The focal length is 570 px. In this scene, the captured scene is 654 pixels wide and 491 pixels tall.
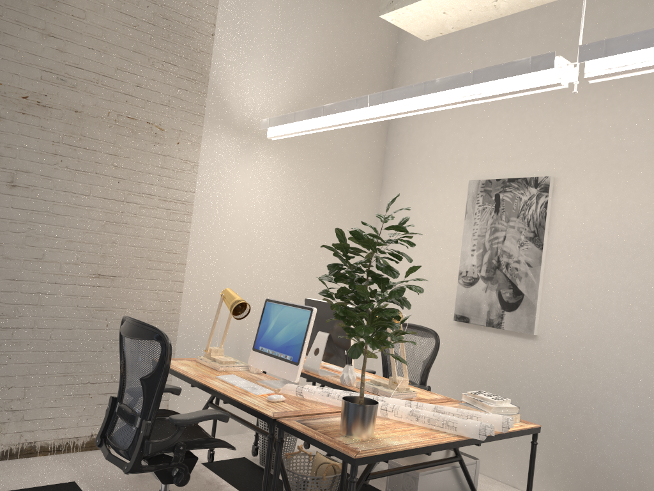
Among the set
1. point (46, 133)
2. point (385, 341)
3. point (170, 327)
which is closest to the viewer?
point (385, 341)

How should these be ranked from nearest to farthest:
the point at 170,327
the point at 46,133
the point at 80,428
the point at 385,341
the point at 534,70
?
the point at 385,341 < the point at 534,70 < the point at 46,133 < the point at 80,428 < the point at 170,327

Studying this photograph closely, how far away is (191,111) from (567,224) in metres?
2.91

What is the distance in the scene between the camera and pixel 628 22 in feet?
12.9

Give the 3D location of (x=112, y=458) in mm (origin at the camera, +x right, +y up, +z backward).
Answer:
(-1003, -950, -2643)

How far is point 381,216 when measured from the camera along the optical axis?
100 inches

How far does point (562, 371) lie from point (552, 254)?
849 millimetres

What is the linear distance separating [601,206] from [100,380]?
370 cm

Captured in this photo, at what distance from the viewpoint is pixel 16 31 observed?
11.5ft

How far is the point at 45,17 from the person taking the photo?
3.62 m

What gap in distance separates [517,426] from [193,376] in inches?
70.7

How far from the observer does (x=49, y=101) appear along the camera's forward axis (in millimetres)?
3658

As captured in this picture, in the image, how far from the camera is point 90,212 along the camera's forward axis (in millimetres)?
3858

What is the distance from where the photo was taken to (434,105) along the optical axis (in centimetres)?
310

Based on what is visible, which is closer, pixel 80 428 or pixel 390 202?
pixel 390 202

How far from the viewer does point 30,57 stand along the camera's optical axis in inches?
141

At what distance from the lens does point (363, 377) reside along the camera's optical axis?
246 centimetres

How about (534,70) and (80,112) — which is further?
(80,112)

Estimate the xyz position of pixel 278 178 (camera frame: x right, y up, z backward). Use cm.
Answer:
(-41, 64, -483)

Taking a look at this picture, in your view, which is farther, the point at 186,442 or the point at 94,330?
the point at 94,330

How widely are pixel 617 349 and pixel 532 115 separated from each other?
1867 mm

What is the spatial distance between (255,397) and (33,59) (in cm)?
256

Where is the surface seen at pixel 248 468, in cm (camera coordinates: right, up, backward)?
(-55, -150, -396)
